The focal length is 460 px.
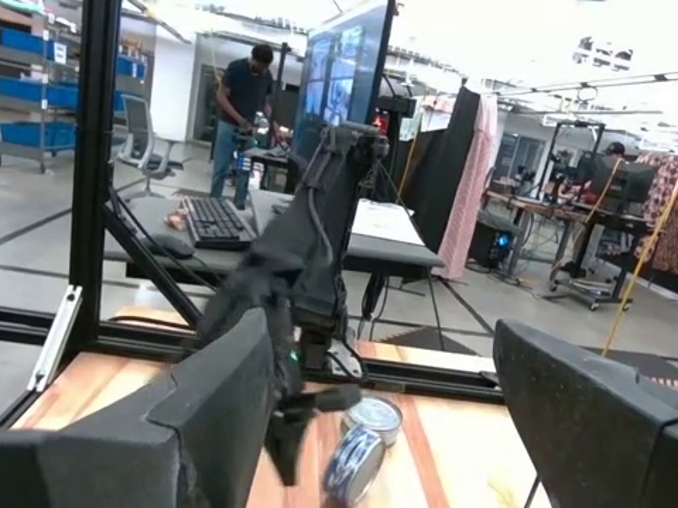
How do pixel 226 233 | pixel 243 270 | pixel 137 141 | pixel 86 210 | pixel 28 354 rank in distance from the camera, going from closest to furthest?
pixel 243 270 < pixel 86 210 < pixel 28 354 < pixel 226 233 < pixel 137 141

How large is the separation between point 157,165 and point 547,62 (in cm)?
422.3

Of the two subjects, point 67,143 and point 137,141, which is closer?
point 137,141

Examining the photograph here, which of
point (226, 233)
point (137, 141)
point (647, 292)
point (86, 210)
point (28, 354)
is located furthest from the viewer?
point (647, 292)

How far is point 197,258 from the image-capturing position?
100.6 centimetres

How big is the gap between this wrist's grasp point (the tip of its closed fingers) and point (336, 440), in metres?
0.576

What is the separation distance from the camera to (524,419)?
91 millimetres

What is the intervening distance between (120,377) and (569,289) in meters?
5.266

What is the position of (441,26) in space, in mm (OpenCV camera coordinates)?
(1099, -2446, 4902)

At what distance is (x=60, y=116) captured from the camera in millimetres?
4943

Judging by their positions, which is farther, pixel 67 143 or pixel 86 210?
pixel 67 143

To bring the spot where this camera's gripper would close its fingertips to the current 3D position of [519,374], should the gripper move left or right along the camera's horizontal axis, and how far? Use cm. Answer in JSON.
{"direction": "right", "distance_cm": 2.4}

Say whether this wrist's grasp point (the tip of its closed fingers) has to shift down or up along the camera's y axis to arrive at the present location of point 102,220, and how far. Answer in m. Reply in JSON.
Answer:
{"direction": "up", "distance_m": 0.066}

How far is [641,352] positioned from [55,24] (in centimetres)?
632.8

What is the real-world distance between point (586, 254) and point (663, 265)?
153.5 cm

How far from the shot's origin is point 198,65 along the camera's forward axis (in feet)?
16.656

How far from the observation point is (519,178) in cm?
539.7

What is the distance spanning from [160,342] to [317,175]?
1.335 ft

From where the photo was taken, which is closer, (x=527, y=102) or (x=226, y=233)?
(x=226, y=233)

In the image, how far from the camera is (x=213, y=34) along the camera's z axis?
4.961 metres

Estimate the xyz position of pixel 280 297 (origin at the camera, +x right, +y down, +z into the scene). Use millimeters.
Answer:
(-62, 46, 491)

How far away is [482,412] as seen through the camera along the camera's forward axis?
777 millimetres

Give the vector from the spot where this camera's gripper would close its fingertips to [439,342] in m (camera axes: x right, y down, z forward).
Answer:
(0.691, 0.596, 3.074)

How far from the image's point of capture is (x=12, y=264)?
9.432 feet

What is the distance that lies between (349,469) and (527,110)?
560.2cm

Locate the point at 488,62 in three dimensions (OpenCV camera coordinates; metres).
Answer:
(1.652, -2.119, 5.053)

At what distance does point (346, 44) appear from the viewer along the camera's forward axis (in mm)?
1118
